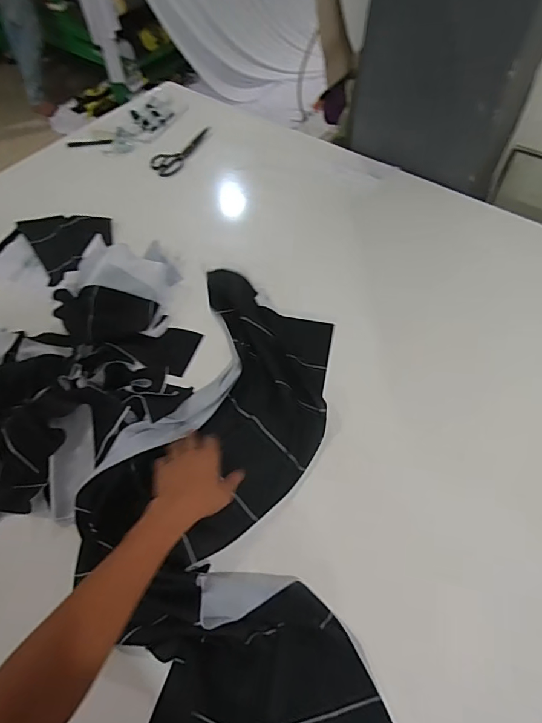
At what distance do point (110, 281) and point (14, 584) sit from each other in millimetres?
491

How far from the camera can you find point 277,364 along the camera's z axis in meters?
0.759

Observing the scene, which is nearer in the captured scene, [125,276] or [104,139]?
[125,276]

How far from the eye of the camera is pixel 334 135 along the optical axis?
1367 millimetres

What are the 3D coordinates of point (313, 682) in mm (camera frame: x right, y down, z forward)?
(49, 370, 516)

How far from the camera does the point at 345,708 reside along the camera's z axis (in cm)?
50.5

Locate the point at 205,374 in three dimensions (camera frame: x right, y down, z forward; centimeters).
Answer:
(-11.4, 2.3, 77.5)

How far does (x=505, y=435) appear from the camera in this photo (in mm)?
691

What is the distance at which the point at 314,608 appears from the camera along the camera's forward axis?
55.4 centimetres

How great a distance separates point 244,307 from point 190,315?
0.103 metres

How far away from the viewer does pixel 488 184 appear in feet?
3.745

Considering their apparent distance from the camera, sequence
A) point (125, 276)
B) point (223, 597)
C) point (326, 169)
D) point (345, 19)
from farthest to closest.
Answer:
point (326, 169), point (345, 19), point (125, 276), point (223, 597)

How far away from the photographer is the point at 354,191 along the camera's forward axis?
1.046 metres

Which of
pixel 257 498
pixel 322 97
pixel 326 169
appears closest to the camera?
pixel 257 498

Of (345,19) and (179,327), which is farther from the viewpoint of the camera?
(345,19)

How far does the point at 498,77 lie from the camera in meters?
0.858

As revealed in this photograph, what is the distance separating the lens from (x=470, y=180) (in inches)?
40.71

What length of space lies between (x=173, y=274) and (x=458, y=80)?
690 millimetres

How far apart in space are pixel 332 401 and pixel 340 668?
0.356 meters

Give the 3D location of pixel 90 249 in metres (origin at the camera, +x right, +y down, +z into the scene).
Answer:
(-0.345, -0.213, 0.855)

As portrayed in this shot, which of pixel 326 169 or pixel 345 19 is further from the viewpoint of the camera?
pixel 326 169

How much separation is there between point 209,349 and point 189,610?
0.413m

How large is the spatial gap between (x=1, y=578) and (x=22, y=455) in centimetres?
16.6
